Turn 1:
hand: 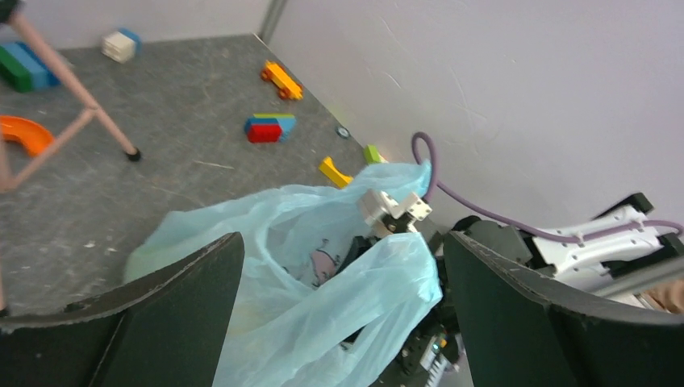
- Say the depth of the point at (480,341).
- 108 millimeters
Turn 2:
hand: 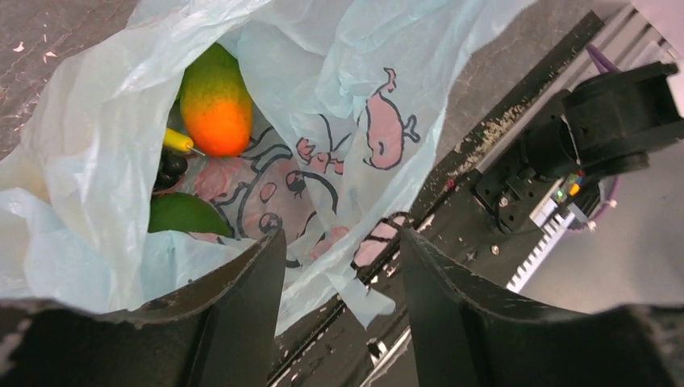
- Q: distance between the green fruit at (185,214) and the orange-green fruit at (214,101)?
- 98 millimeters
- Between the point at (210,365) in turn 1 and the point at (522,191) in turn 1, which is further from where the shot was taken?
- the point at (522,191) in turn 1
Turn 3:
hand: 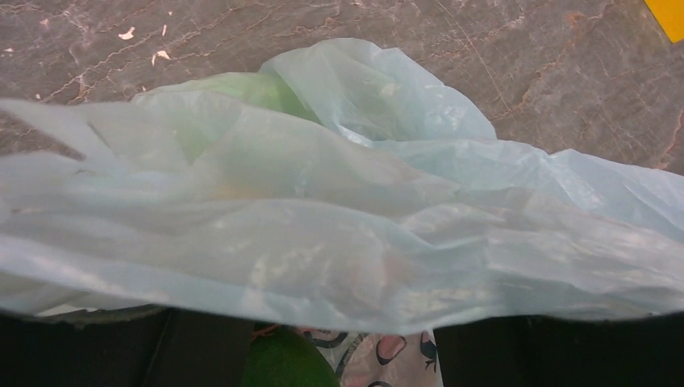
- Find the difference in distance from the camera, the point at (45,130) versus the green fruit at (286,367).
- 29 millimeters
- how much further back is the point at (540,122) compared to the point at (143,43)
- 53 millimeters
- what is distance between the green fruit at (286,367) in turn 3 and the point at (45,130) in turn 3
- 193 millimeters
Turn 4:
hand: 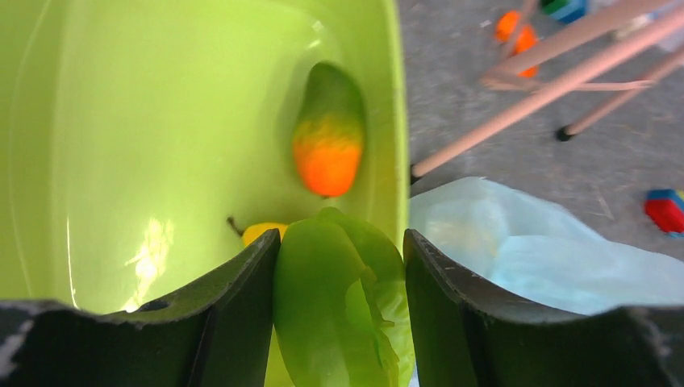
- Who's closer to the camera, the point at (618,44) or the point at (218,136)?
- the point at (618,44)
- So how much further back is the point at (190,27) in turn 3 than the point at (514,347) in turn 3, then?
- 167 millimeters
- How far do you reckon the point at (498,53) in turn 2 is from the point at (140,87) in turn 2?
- 421 millimeters
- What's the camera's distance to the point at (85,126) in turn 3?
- 197 millimeters
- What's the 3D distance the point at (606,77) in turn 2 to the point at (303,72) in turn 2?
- 254 millimeters
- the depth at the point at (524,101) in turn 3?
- 279 millimeters
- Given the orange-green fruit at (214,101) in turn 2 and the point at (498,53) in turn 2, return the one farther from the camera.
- the point at (498,53) in turn 2
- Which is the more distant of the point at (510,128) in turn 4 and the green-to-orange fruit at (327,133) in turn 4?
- the point at (510,128) in turn 4
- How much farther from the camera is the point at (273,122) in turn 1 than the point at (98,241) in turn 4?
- 449 millimeters
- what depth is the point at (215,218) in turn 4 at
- 303 millimeters
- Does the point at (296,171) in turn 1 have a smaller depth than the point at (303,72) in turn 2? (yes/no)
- no
